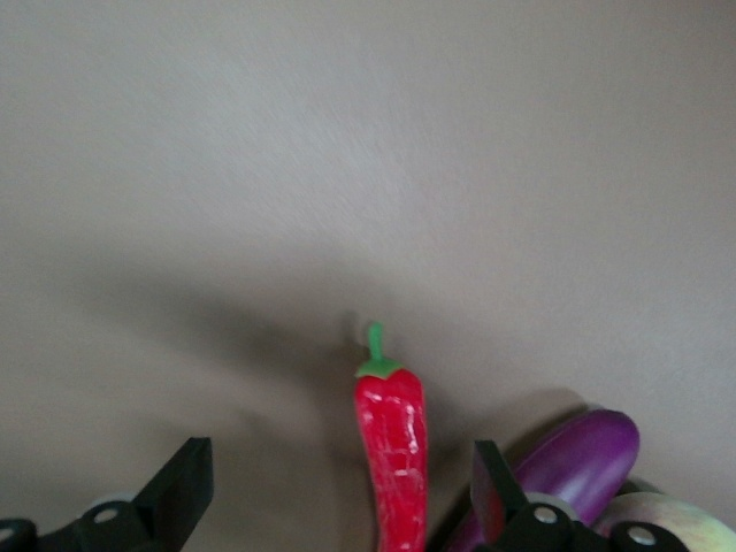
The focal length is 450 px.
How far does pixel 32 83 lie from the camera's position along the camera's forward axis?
0.574 feet

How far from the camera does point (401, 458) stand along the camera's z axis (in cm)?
18.9

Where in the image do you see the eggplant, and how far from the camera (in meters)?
[575, 465], 0.195 meters

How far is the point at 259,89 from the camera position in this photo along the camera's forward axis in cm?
18.5

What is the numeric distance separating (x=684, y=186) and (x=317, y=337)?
0.624ft

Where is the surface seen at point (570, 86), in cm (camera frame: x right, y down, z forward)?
(9.0, -8.8, 20.0)

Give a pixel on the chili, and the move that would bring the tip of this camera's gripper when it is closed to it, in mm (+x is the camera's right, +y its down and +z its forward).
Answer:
(392, 455), offset (19, 12, 24)

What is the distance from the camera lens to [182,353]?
199 mm

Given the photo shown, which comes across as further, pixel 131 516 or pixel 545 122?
pixel 545 122

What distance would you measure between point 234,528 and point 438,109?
21.9 centimetres

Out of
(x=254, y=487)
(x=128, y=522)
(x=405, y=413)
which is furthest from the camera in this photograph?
(x=254, y=487)

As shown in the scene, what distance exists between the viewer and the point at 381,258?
20.3 centimetres

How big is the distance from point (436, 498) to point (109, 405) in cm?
16.2

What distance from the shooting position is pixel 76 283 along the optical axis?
189 millimetres

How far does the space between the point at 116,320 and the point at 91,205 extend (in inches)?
1.96

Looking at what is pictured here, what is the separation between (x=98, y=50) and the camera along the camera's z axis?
6.92 inches

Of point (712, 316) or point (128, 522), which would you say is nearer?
point (128, 522)

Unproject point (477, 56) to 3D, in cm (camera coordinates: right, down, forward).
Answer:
(4.6, -9.8, 19.3)

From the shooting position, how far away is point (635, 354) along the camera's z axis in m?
0.226
